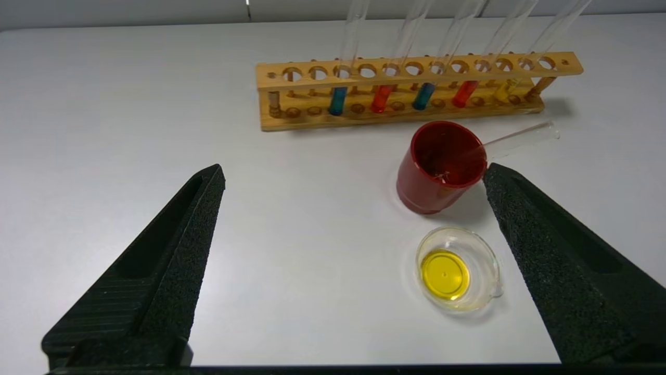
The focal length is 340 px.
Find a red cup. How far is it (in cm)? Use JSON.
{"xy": [435, 189], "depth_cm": 34.3}
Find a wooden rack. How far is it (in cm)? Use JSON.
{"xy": [294, 84], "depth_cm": 38.4}
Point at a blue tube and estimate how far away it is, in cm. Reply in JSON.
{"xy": [419, 104], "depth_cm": 46.4}
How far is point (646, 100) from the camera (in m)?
0.53
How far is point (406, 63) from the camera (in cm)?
40.9
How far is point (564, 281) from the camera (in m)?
0.08
